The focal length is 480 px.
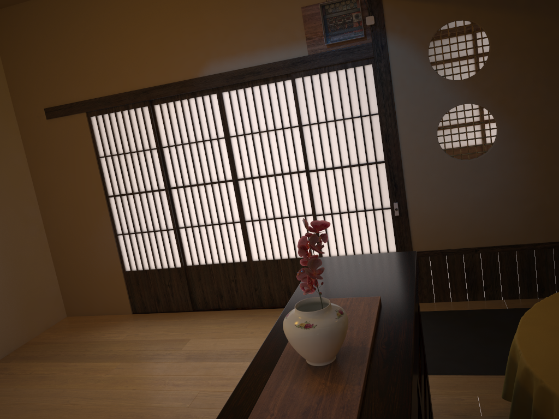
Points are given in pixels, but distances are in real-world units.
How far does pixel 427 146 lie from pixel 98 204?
305cm

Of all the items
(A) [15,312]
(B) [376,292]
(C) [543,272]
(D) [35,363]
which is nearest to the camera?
(B) [376,292]

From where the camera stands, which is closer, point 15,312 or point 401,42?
point 401,42

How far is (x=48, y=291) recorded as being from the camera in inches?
191

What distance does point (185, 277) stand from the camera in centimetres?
456

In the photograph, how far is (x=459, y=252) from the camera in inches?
149

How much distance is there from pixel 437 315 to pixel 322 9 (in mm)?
2495

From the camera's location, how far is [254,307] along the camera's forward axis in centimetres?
445

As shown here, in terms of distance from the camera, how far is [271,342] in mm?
1605

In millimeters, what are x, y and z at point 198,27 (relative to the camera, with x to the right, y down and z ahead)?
(-665, -1387, 3995)

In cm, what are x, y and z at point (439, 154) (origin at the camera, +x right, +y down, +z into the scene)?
(122, -31, 369)

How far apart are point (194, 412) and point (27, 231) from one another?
8.99 ft

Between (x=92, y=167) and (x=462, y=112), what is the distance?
11.5 meters

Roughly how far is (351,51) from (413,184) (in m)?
1.13

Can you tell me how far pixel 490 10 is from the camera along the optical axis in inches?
133

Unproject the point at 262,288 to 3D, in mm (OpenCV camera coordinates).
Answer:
(-156, 849, 4396)

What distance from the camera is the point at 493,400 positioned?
2.62 meters

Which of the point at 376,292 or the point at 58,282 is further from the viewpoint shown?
the point at 58,282

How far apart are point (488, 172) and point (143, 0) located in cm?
311

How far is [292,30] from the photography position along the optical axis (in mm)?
3793

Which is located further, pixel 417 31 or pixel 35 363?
pixel 35 363

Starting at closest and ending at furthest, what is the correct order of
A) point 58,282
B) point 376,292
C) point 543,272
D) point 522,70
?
point 376,292 < point 522,70 < point 543,272 < point 58,282

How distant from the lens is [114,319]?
473cm
